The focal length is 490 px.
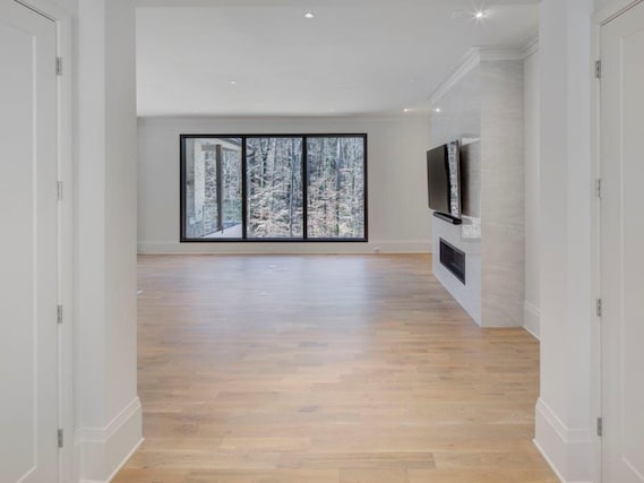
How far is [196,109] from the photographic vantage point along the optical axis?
9526mm

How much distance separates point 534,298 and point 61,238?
422cm

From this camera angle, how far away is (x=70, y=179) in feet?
7.24

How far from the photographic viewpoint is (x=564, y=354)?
2277 millimetres

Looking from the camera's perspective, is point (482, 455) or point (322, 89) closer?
point (482, 455)

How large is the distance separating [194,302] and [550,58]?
4.99 metres

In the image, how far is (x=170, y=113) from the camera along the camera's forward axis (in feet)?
33.1

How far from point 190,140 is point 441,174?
6.47 m

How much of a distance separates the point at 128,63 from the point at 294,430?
2161 millimetres

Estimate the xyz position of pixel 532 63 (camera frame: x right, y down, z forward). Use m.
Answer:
(2.08, -1.76, 4.85)

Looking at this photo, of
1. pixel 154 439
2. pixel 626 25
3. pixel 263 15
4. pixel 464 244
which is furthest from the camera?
pixel 464 244

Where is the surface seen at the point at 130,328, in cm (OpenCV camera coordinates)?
(-100, 46, 258)

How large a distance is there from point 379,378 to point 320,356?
663mm

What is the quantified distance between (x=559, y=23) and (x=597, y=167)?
72 centimetres

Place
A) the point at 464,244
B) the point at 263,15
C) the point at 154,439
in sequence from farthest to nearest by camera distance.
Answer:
the point at 464,244, the point at 263,15, the point at 154,439

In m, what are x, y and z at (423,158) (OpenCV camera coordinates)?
(2.25, -1.82, 10.82)

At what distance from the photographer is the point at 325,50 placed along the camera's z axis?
533cm

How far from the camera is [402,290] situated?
695cm

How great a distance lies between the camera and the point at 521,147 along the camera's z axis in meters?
5.08

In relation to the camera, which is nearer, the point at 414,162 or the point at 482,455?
the point at 482,455

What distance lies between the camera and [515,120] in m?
5.07

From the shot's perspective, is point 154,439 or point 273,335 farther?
point 273,335

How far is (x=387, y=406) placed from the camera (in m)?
3.11
